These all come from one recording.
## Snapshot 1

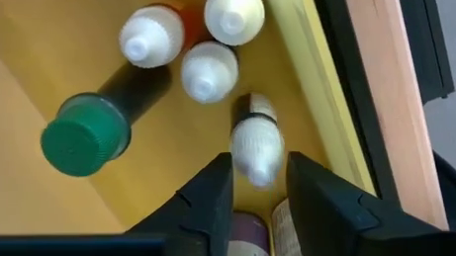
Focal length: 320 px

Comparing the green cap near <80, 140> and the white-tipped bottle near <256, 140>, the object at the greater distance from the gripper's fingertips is the green cap.
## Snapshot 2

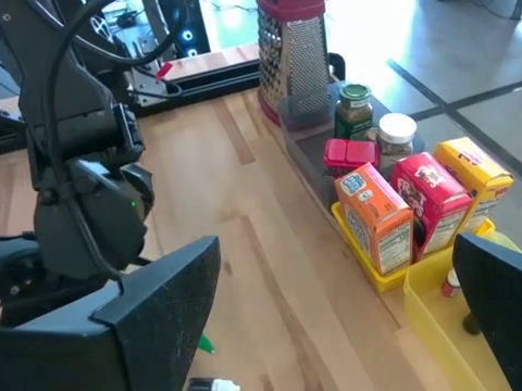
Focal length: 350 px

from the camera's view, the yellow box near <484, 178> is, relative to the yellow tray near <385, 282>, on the right.
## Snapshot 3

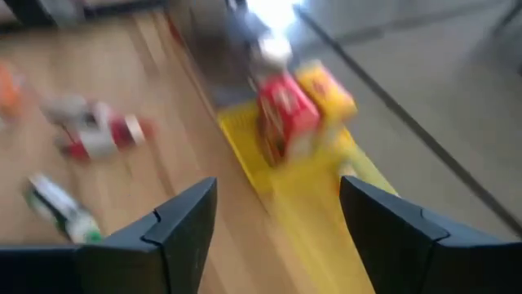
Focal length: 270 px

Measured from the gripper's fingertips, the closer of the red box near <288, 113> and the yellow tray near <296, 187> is the red box.
